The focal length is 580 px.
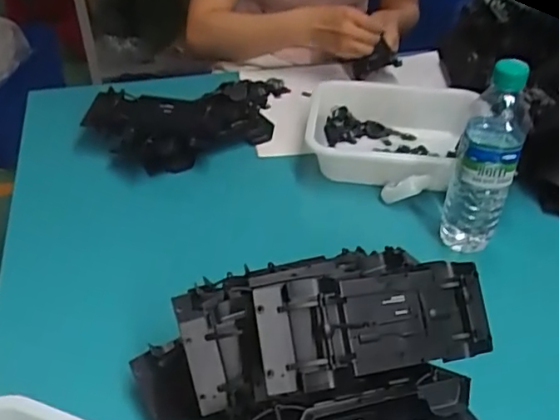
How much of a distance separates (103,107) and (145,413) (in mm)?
416

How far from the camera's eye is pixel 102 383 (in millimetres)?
959

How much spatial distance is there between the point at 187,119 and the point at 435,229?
34.4 cm

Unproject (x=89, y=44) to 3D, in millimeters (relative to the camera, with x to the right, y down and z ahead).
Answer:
(-575, -499, 1746)

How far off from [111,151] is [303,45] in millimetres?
450

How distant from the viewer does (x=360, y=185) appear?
0.772m

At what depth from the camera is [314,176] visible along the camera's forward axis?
789 mm

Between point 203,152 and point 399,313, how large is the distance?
408 millimetres

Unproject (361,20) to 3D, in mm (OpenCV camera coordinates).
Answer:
(131, -303, 924)

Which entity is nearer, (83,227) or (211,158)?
(211,158)

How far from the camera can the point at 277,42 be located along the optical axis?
1012 millimetres

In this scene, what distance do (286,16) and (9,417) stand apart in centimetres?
71.9

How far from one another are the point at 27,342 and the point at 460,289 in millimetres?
749

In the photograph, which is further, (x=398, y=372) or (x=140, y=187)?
(x=140, y=187)

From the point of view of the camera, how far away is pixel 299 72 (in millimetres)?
989

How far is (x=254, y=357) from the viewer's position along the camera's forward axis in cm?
43.1

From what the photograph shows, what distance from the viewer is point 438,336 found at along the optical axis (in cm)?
44.5

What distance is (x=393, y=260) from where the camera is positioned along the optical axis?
501 mm

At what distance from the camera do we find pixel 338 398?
1.385 feet

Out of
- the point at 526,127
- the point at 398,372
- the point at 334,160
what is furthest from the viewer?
the point at 334,160

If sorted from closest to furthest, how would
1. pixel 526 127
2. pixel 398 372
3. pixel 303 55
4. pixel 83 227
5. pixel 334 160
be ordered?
1. pixel 398 372
2. pixel 526 127
3. pixel 334 160
4. pixel 83 227
5. pixel 303 55

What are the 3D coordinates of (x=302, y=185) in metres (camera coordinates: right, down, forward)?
(0.031, -0.034, 0.791)

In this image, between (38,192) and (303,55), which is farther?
(303,55)
